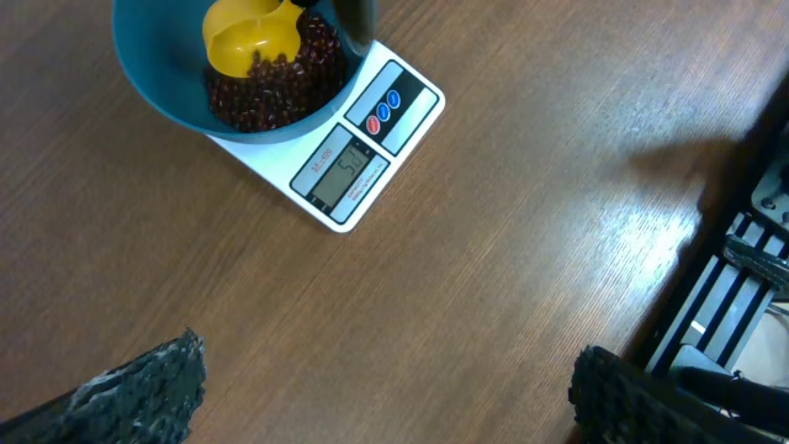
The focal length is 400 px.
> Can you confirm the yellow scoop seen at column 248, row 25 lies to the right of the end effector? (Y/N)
N.
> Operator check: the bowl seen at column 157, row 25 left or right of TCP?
Left.
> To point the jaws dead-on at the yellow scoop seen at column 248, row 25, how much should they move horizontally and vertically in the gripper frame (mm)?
104 mm left, 74 mm up.
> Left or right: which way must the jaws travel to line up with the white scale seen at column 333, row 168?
Left.
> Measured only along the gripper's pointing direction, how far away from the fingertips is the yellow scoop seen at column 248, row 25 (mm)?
About 243 mm.
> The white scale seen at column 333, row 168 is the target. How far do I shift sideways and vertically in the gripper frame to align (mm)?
51 mm left, 33 mm down.
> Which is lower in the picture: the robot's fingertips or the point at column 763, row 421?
The point at column 763, row 421.
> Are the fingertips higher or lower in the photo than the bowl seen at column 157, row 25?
Lower.
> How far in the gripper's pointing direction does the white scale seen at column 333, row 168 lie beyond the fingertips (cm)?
About 24.5 cm.
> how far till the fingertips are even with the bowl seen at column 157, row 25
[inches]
About 9.7 in.
